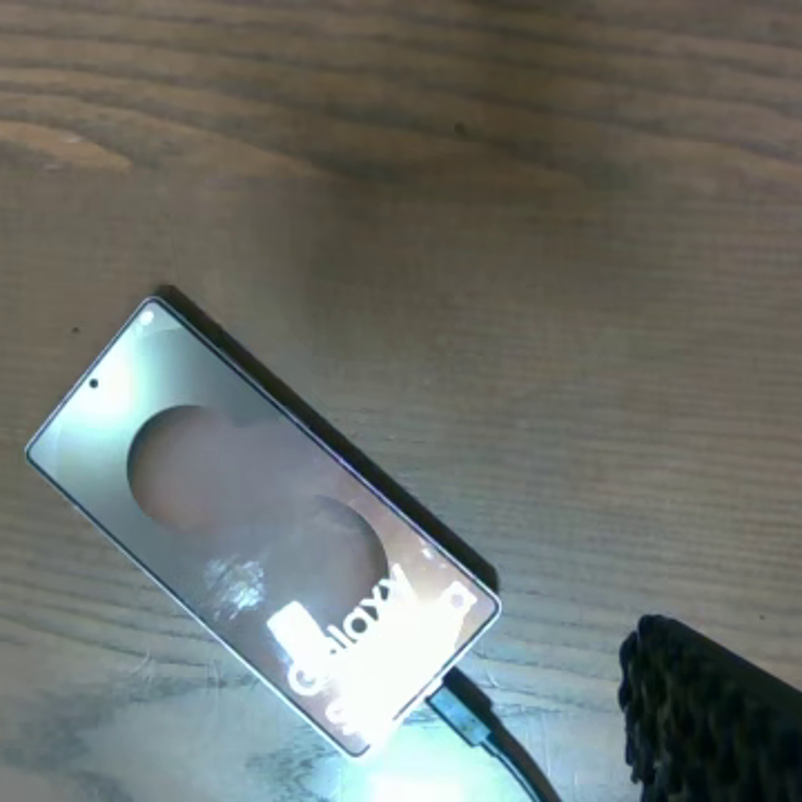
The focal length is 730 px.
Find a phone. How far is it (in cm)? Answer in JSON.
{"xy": [257, 524], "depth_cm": 25.1}
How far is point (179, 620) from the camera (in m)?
0.263
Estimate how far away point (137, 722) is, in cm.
26.5
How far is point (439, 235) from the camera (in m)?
0.253
